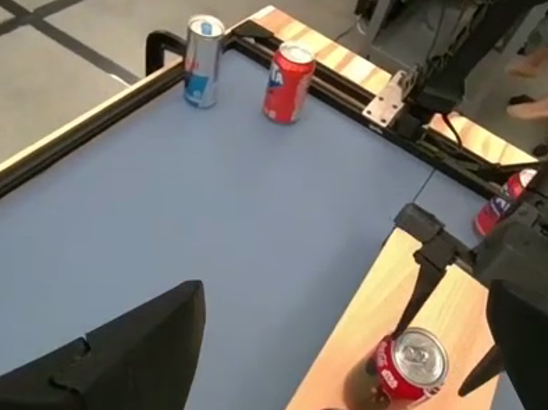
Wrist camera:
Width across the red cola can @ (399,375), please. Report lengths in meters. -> ~0.058 meters
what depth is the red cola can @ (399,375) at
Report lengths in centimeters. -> ~38.5 centimeters
